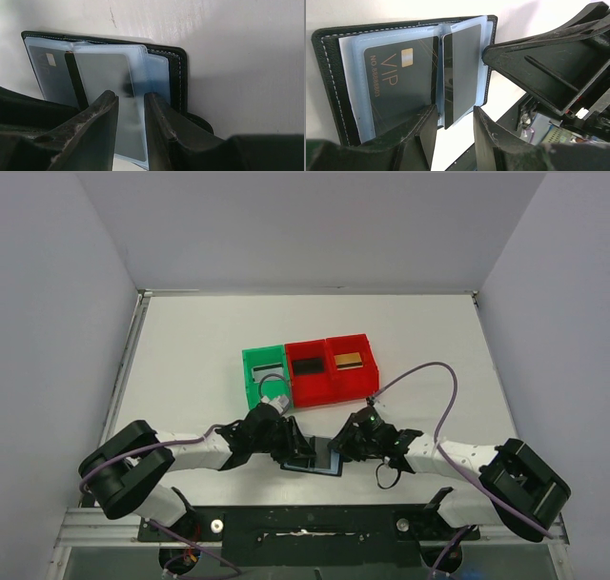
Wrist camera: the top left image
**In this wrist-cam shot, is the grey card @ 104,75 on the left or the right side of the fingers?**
left

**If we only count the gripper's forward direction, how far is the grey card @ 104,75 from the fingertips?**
2.0 cm

